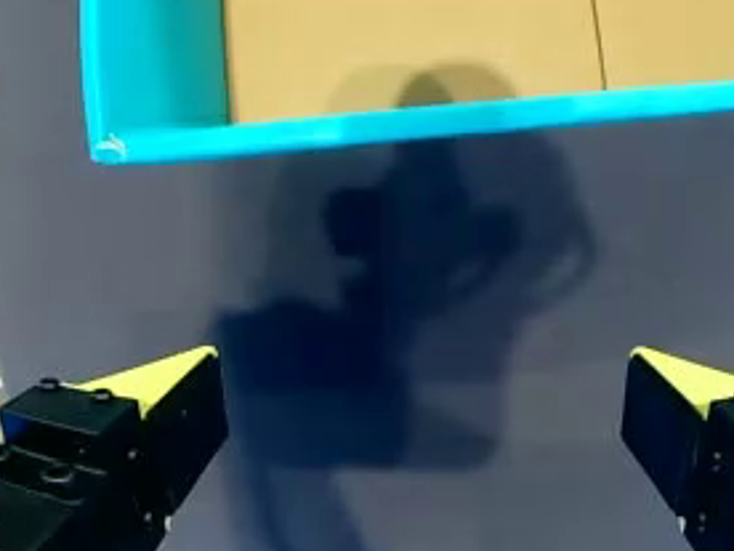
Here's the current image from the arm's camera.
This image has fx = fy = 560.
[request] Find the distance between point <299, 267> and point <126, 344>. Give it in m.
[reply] That's roughly 0.135 m.
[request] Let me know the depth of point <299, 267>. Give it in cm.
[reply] 32.5 cm.
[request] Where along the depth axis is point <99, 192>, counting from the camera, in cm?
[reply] Roughly 32.8 cm from the viewpoint.
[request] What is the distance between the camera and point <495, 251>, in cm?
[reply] Roughly 31.0 cm.
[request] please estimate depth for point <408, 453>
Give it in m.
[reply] It's roughly 0.348 m from the lens.
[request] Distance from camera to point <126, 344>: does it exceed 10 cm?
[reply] Yes
